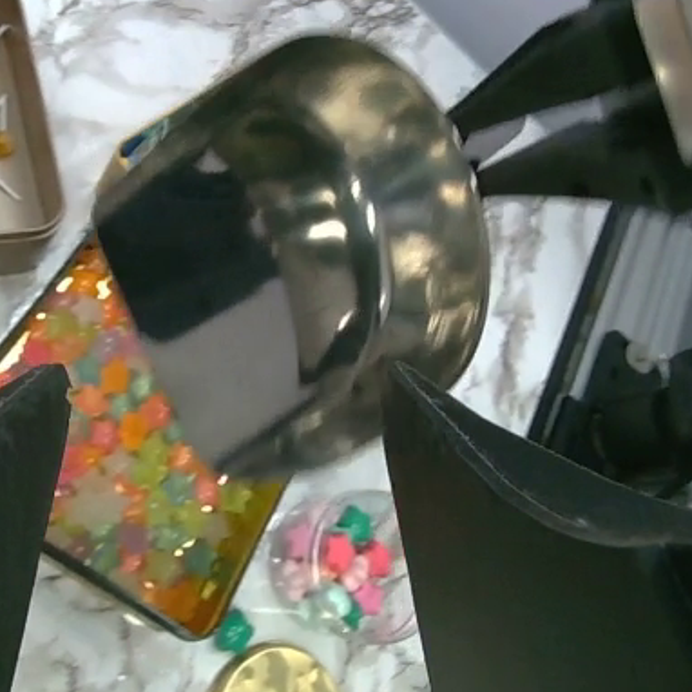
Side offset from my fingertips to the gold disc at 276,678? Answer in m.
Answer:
Around 0.023 meters right.
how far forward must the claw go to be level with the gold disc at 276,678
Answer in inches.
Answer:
About 0.2 inches along the axis.
